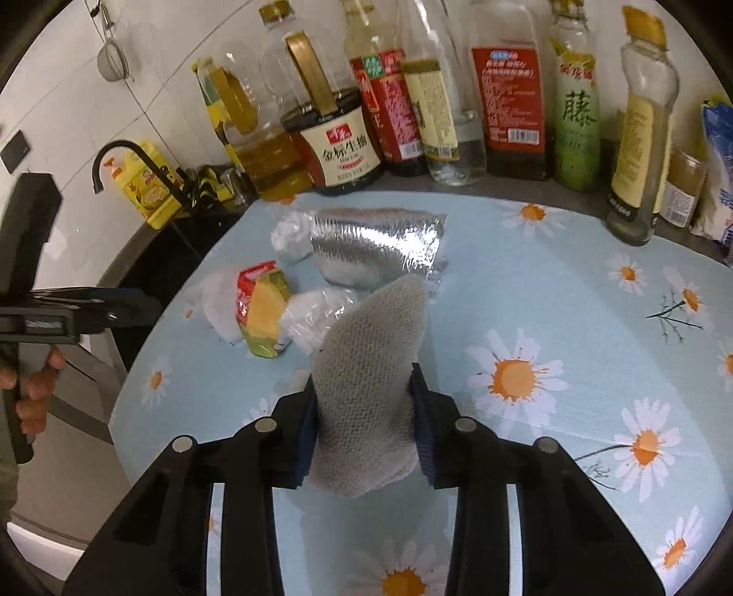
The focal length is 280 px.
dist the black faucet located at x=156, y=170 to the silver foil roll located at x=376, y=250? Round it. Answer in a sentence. Measured point to point, the black faucet located at x=156, y=170 and the silver foil roll located at x=376, y=250 are 64 cm apart.
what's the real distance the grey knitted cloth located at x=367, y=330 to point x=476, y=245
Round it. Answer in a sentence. A straight line from the grey knitted cloth located at x=367, y=330 to point x=476, y=245 would be 15 cm long.
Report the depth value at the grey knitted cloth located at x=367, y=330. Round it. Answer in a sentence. The distance between the camera and the grey knitted cloth located at x=367, y=330 comes out to 10 cm.
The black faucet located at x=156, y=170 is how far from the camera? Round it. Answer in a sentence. Measured from the camera, the black faucet located at x=156, y=170 is 47 cm away.
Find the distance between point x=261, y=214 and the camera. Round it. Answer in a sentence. From the viewpoint of this photo, point x=261, y=214 is 37 cm away.
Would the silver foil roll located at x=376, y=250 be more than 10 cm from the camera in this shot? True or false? True
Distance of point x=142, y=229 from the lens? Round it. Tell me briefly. Point x=142, y=229 appears at a camera distance of 58 cm.
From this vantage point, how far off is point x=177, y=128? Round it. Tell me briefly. Point x=177, y=128 has a depth from the camera of 48 cm.
